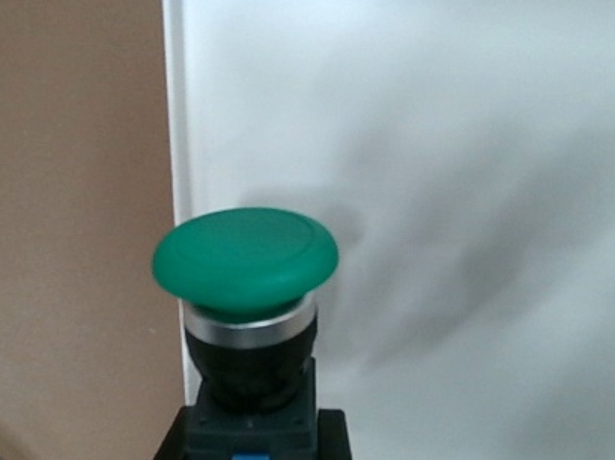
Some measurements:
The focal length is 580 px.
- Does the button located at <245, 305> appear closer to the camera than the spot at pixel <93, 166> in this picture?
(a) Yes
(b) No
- a
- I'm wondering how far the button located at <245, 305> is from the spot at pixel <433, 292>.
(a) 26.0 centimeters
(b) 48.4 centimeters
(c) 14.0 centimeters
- c
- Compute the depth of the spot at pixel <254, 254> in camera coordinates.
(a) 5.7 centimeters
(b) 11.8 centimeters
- b
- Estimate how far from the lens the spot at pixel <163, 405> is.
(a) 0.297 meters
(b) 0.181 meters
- a
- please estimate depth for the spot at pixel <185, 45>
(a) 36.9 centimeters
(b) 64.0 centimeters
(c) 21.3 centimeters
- c
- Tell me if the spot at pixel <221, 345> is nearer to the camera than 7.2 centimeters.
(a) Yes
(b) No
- b
